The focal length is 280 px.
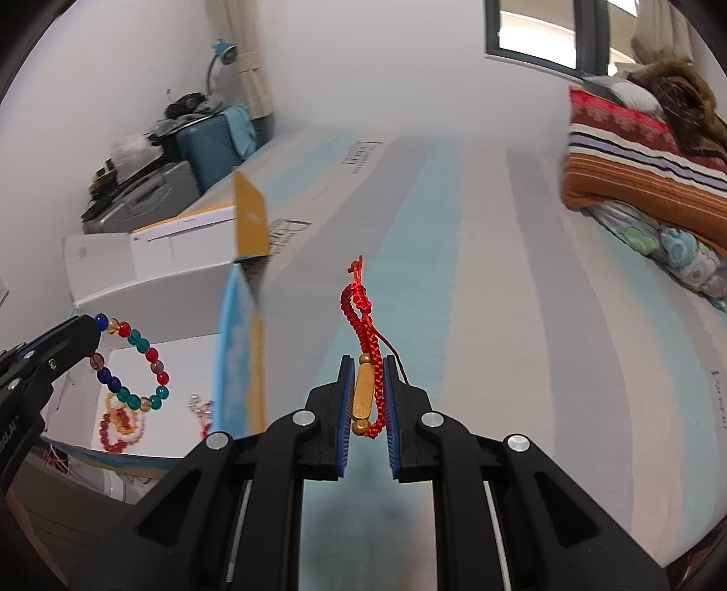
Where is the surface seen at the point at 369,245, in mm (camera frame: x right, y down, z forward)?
(-4, -97, 532)

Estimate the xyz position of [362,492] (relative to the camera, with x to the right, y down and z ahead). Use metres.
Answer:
(-0.009, 0.197, 0.231)

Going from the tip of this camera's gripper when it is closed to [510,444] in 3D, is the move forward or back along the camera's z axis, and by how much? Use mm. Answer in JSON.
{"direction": "back", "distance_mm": 65}

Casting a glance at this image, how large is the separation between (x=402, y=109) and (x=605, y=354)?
1.107m

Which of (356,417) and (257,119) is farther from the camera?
(257,119)

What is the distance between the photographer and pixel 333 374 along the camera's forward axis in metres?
0.330

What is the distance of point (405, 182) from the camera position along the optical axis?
0.752m

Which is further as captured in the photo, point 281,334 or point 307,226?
point 307,226

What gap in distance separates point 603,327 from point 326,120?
126.8 centimetres

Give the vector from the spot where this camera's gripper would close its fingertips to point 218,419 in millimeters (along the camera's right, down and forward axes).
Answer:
(-117, 57, 45)

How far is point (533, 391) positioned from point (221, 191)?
916 mm

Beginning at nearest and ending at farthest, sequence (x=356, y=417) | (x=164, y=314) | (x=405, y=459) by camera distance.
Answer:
(x=405, y=459)
(x=356, y=417)
(x=164, y=314)

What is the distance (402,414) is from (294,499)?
0.144ft

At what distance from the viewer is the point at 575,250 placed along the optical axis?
52.2 cm

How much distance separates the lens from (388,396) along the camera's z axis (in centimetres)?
9.3

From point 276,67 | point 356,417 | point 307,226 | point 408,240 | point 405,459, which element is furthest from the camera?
point 276,67

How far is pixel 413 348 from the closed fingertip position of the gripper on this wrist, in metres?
0.234

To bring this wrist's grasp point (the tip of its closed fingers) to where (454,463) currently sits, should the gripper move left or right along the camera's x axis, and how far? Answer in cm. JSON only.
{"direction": "right", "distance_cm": 2.0}

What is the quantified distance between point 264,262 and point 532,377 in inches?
19.17

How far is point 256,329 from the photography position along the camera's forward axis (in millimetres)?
342

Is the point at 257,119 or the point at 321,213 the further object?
the point at 257,119

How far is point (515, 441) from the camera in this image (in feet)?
0.211

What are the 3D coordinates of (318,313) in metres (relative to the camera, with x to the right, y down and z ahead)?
(-0.077, 0.025, 0.405)

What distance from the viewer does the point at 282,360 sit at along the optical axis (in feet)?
1.140

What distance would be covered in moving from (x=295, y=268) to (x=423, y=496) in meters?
0.408

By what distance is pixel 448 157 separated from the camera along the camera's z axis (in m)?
0.877

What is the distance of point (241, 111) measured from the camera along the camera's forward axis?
3.028 feet
